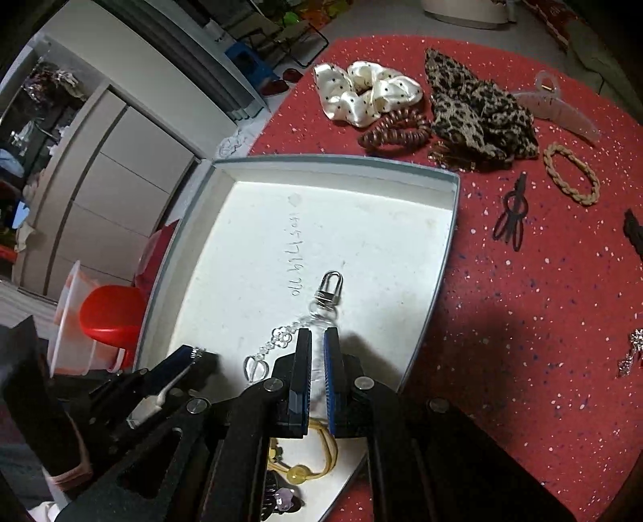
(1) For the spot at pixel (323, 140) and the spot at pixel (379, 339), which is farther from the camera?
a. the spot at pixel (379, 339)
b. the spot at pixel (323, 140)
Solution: b
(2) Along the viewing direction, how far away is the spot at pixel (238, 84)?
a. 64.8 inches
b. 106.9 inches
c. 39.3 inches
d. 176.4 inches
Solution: c
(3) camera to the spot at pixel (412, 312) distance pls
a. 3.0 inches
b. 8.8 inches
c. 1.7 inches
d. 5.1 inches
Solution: d
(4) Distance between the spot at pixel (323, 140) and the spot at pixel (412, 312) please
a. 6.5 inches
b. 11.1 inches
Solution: a
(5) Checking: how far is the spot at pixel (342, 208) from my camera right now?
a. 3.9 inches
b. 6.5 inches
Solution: b
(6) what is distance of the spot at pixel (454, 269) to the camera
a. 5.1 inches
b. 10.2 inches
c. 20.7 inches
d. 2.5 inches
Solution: a
